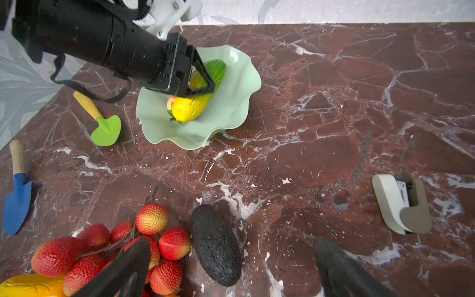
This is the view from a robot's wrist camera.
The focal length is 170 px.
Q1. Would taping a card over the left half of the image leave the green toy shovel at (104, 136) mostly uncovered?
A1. No

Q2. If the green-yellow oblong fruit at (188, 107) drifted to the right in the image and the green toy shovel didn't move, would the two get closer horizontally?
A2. No

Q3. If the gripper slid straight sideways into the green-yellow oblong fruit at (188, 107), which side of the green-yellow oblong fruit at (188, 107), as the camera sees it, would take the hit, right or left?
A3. Right

